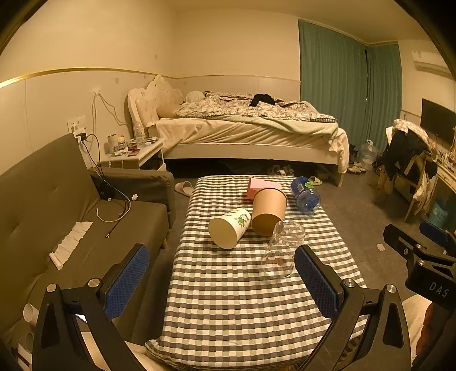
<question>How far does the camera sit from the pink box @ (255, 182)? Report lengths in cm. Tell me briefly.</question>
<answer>The pink box @ (255, 182) sits about 48.7cm away.</answer>
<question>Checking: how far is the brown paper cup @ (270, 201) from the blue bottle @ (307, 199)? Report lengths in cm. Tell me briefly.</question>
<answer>Approximately 14.2cm.</answer>
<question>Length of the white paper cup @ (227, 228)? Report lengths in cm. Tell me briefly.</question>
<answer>Around 9.0cm long.</answer>
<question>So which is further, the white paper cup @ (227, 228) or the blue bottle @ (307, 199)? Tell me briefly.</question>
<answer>Farther: the blue bottle</answer>
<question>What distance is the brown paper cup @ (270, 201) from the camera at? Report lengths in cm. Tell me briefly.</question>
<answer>That's 37.9cm.</answer>
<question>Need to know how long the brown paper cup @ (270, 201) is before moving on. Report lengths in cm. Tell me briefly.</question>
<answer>About 11.3cm.</answer>
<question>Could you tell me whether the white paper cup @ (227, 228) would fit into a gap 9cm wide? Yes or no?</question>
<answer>yes</answer>
